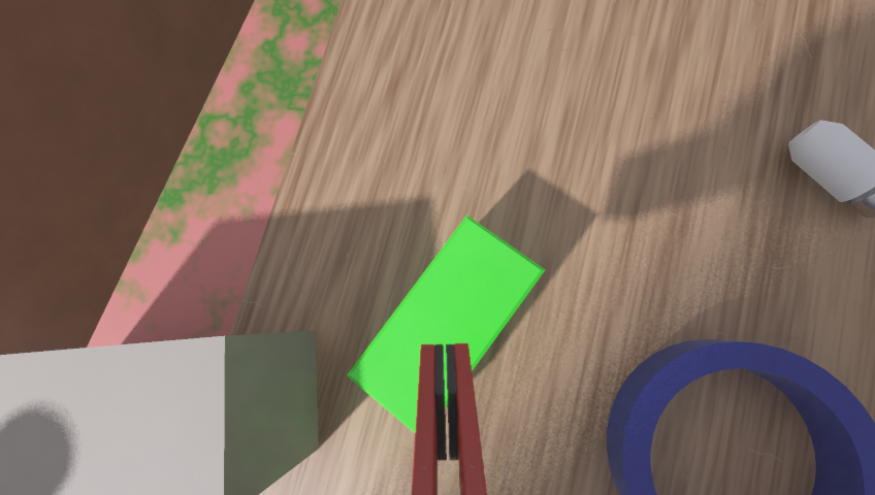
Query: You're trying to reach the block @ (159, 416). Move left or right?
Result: Left.
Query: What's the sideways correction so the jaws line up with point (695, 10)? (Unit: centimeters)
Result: Right: 13.3 cm.
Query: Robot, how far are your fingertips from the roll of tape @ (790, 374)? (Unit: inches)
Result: About 5.7 in.
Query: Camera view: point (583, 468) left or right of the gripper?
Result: Right.
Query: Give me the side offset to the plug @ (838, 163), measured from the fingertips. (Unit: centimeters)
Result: Right: 17.1 cm.
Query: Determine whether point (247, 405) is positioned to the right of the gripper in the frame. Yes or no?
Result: No.
